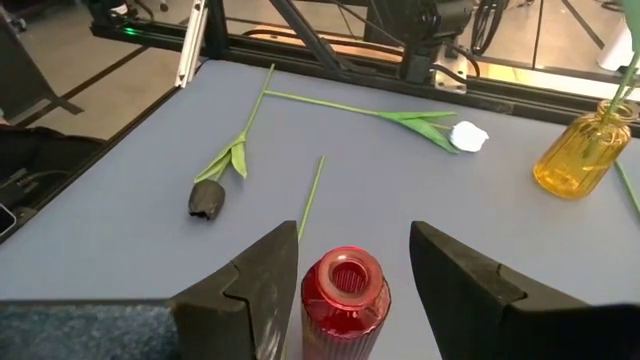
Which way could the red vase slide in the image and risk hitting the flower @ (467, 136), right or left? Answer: Right.
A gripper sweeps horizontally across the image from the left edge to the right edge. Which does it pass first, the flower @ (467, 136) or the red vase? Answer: The red vase.
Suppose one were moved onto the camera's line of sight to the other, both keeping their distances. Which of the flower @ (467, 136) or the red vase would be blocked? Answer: The flower.
